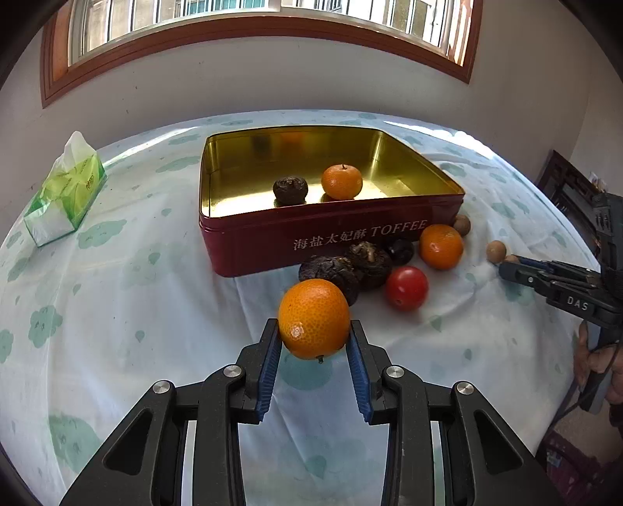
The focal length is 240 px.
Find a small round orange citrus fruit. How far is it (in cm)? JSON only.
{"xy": [314, 317], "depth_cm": 10.1}
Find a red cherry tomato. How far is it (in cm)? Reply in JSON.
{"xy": [407, 283], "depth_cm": 14.4}
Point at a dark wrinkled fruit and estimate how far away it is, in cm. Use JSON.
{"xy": [291, 190], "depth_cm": 21.5}
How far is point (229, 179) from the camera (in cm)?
25.4
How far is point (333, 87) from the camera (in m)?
0.581
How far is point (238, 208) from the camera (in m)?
0.217
